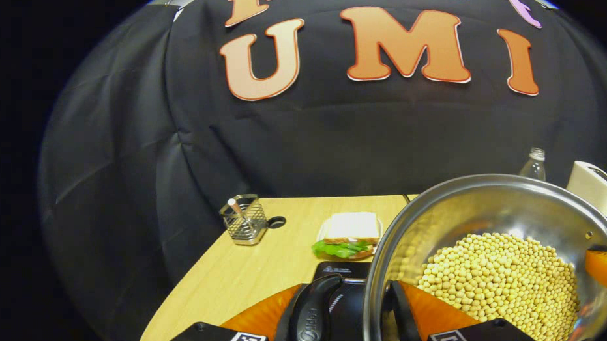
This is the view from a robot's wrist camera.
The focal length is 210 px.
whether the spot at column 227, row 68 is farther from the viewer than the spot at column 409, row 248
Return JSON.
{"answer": true}
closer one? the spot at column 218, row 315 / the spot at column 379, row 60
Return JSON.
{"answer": "spot at column 218, row 315"}
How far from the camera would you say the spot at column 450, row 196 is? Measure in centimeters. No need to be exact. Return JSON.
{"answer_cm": 15}
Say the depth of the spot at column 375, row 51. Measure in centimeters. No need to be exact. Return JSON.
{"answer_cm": 47}
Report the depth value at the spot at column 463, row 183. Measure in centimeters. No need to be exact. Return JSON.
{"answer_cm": 16}
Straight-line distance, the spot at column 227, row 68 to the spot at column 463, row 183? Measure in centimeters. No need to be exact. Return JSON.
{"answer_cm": 73}
